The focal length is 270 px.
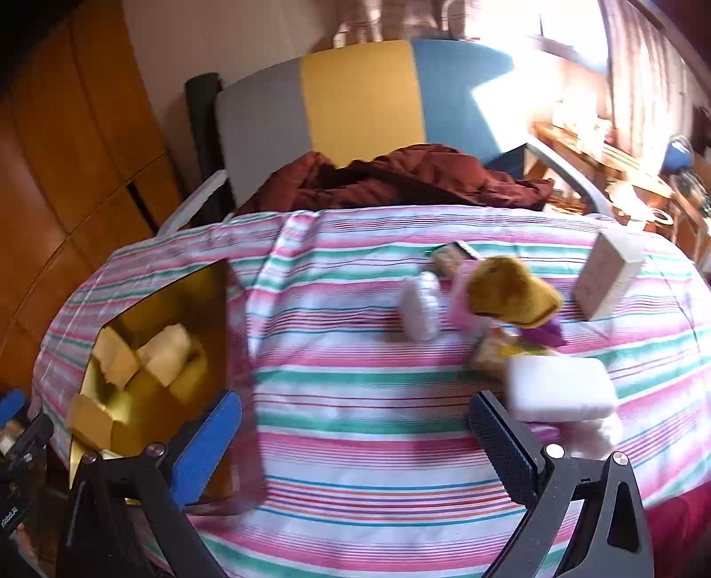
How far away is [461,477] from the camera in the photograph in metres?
0.17

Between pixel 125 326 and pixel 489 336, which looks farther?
pixel 125 326

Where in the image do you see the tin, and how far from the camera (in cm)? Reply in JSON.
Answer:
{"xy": [200, 303], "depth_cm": 34.2}

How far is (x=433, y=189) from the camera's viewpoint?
45.6 centimetres

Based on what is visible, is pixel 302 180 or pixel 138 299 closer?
pixel 138 299

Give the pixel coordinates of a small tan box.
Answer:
(606, 279)

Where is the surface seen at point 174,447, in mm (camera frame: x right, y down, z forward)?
(-56, 43, 64)

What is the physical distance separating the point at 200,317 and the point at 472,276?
1.078ft

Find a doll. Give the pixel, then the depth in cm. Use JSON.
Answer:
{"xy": [510, 293], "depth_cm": 18.4}

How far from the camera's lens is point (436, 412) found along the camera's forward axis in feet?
0.69

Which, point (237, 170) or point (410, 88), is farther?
point (237, 170)

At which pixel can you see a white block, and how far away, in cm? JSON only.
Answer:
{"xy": [562, 393], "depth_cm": 14.8}

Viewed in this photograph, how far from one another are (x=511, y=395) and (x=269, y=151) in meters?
1.03

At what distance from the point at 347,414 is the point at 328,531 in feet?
0.33

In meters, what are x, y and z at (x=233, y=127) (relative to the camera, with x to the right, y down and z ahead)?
(-0.457, -0.697, 0.794)

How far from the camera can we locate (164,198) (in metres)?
1.06

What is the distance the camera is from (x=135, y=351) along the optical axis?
1.046 ft

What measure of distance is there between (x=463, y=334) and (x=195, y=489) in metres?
0.25

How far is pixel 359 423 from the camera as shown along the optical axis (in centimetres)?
21.3

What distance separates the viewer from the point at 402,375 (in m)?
0.24

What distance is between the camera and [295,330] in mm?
284
